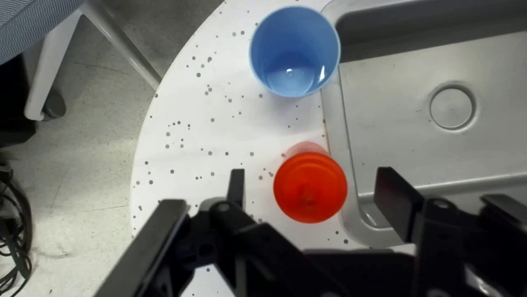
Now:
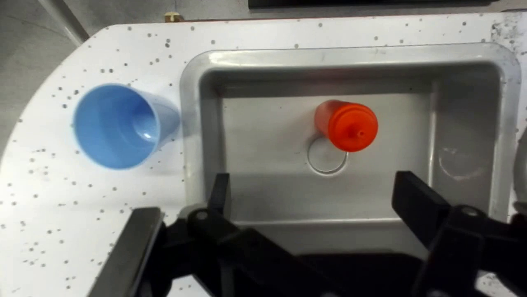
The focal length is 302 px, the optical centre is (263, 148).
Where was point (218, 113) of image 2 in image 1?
hidden
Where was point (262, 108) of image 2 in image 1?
[376, 69]
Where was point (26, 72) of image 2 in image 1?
[91, 111]
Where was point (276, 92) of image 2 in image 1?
[389, 50]
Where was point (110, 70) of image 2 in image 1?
[240, 36]
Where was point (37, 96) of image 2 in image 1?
[170, 73]
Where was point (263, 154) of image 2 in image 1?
[383, 117]
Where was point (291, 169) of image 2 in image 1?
[415, 130]
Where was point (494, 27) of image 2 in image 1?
out of view
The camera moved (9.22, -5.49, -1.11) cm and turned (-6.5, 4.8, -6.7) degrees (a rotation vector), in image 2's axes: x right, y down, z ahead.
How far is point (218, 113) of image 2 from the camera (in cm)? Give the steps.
Same point in image 1: hidden, so can't triangulate
Estimated depth ~ 28.8 cm
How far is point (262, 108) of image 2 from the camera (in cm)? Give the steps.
Same point in image 1: (376, 69)
Lens distortion: small
Without the rotation = (376, 69) rotated by (6.5, -4.8, 6.7) degrees = (362, 47)
Parallax in x = 362 - 262 = 100 px
Pixels from centre = 362 - 263 = 99 px
Depth = (focal length * move right - pixels from centre * move ahead) / parallax = (302 * 9.22 - 99 * (-1.11)) / 100 = (2784.44 - (-109.89)) / 100 = 2894.33 / 100 = 28.9 cm
